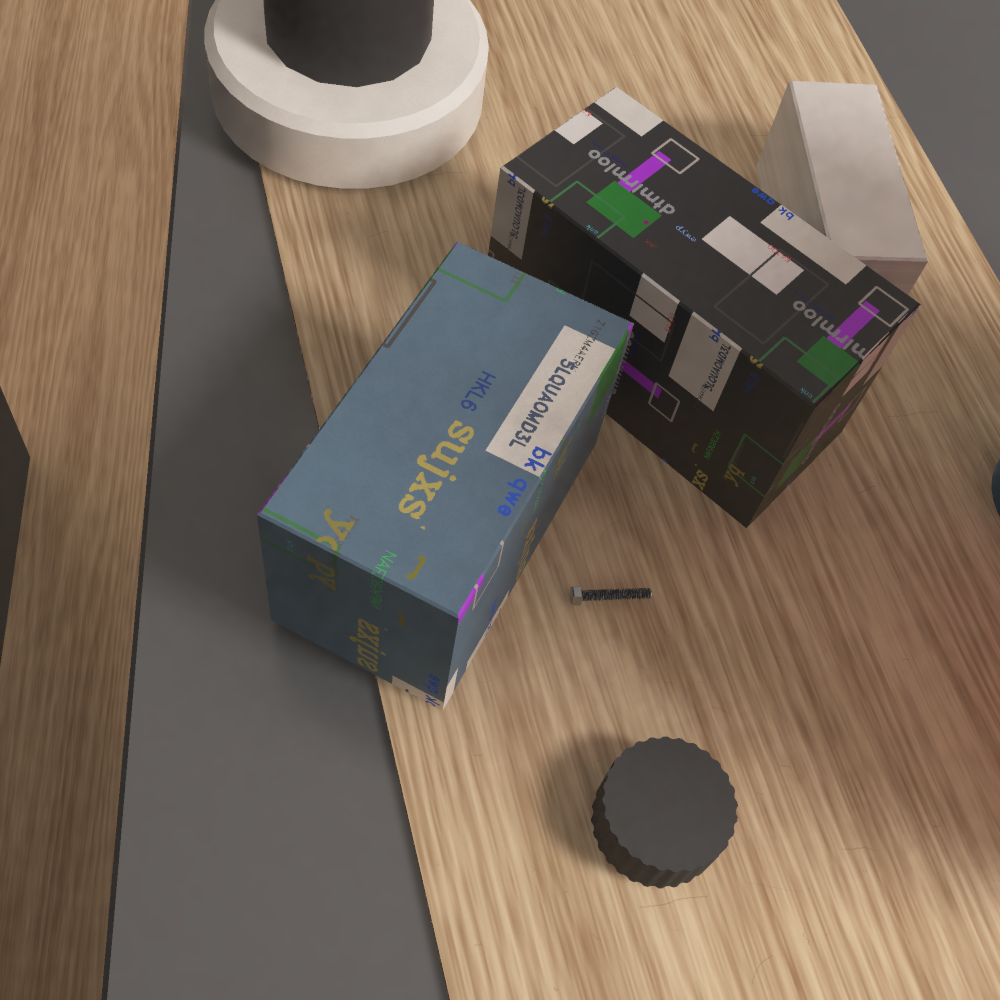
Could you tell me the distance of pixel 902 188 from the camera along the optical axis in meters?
0.468

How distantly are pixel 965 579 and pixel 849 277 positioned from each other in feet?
0.393

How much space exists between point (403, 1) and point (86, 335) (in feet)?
2.884

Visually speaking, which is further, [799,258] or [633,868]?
[799,258]

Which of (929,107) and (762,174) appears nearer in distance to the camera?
(762,174)

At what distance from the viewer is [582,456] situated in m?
0.432

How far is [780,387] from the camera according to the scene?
38.2 cm

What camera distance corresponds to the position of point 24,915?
38.20 inches

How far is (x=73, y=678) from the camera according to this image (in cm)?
107.1

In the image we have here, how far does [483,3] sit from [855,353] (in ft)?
0.935

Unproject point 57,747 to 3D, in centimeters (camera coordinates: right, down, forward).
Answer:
(-37.2, 20.8, 103.9)

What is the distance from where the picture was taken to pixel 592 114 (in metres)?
0.430

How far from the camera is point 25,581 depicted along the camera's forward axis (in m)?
1.111

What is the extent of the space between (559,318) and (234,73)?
0.188 meters

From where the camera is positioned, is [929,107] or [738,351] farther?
[929,107]

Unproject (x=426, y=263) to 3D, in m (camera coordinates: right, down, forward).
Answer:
(-0.029, -0.094, 0.489)

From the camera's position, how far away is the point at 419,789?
0.383 metres
